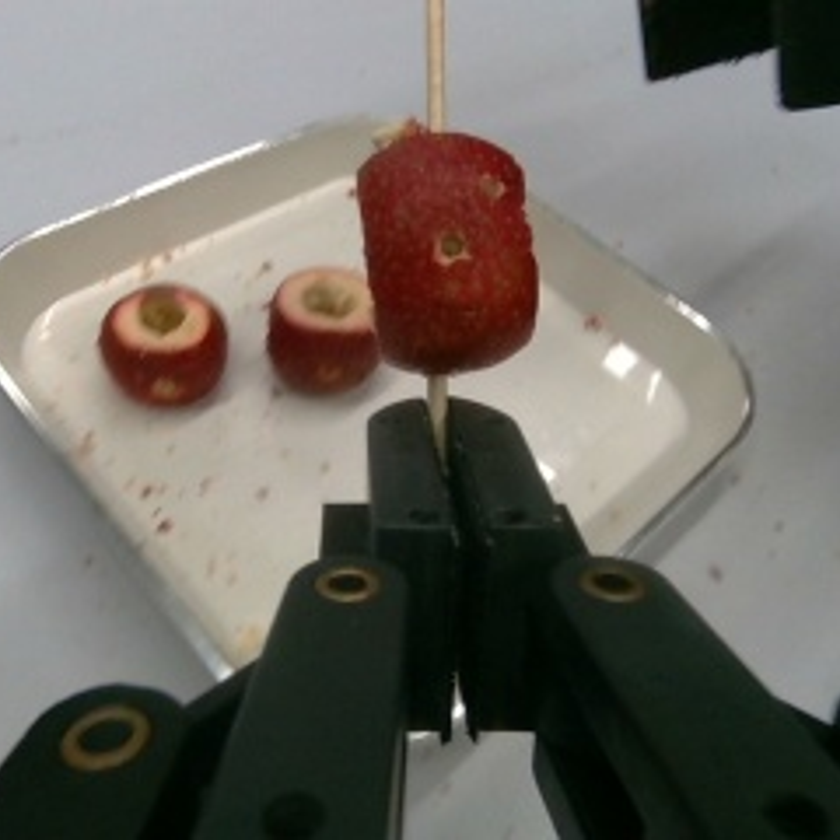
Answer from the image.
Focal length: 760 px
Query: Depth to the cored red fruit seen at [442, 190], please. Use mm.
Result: 83 mm, roughly.
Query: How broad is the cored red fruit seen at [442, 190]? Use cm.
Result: roughly 1.8 cm
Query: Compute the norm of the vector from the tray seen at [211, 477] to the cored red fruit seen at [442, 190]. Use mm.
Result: About 103 mm apart.
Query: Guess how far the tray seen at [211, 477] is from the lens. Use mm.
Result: Roughly 170 mm.
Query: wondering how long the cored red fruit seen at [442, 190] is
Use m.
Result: Probably 0.027 m.
